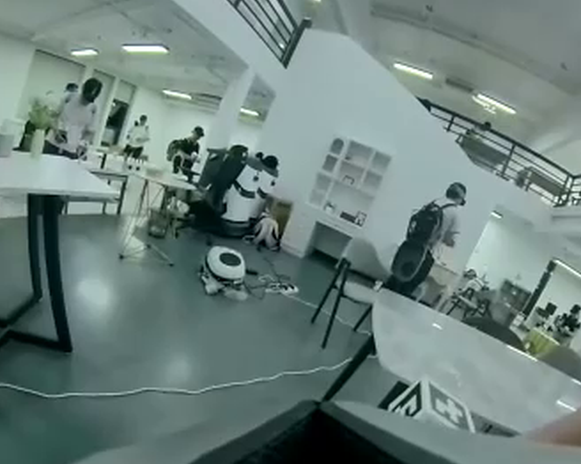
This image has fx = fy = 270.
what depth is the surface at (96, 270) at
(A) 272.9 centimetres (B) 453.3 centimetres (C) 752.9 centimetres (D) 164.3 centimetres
(D) 164.3 centimetres
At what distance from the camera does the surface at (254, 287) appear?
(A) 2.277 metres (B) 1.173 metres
(A) 2.277 metres
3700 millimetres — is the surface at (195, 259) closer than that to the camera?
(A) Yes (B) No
(A) Yes
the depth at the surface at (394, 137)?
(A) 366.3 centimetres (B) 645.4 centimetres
(A) 366.3 centimetres
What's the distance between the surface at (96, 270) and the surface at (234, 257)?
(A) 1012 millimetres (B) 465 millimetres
(A) 1012 millimetres
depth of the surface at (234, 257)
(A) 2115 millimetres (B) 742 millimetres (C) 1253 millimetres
(A) 2115 millimetres
